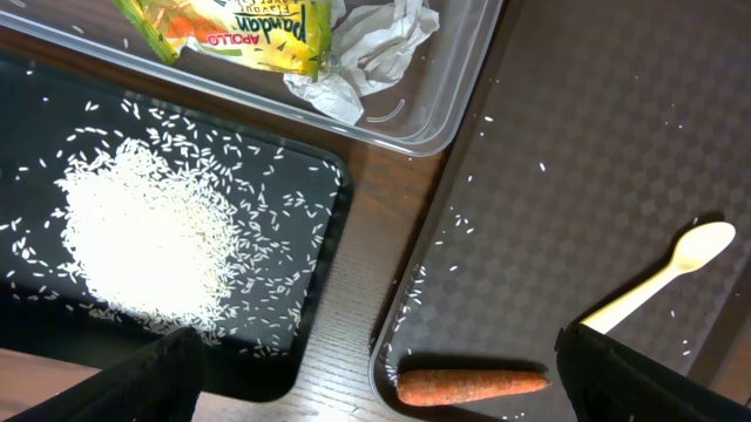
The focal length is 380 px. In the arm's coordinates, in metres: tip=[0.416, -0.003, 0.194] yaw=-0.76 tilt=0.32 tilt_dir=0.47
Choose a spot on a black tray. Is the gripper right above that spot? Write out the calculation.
Black tray: at (45, 94)
Where the gripper would land: (348, 215)
Gap right in the picture ≈ -0.206 m
Gap up in the picture ≈ 0.084 m
Picture right, in the arm's axes = (cos(yaw), sin(yaw)) = (cos(-0.76), sin(-0.76)) = (0.725, -0.689)
Picture up, in the arm's axes = (-sin(yaw), cos(yaw)) = (0.689, 0.725)
Move = gap right · picture right + gap up · picture up = -0.206 · (0.725, -0.689) + 0.084 · (0.689, 0.725) = (-0.091, 0.203) m
New position = tip + move = (0.416, -0.003) + (-0.091, 0.203) = (0.325, 0.200) m
Distance to move = √((-0.091)² + 0.203²) = 0.222 m
Lined up (within 0.02 m)? 0.222 ≥ 0.02, so no
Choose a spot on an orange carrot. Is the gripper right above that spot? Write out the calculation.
Orange carrot: at (437, 387)
Where the gripper would land: (348, 215)
Gap right in the picture ≈ 0.071 m
Gap up in the picture ≈ -0.142 m
Picture right, in the arm's axes = (cos(yaw), sin(yaw)) = (cos(-0.76), sin(-0.76)) = (0.725, -0.689)
Picture up, in the arm's axes = (-sin(yaw), cos(yaw)) = (0.689, 0.725)
Move = gap right · picture right + gap up · picture up = 0.071 · (0.725, -0.689) + (-0.142) · (0.689, 0.725) = (-0.046, -0.152) m
New position = tip + move = (0.416, -0.003) + (-0.046, -0.152) = (0.370, -0.155) m
Distance to move = √((-0.046)² + (-0.152)²) = 0.159 m
Lined up (within 0.02 m)? 0.159 ≥ 0.02, so no
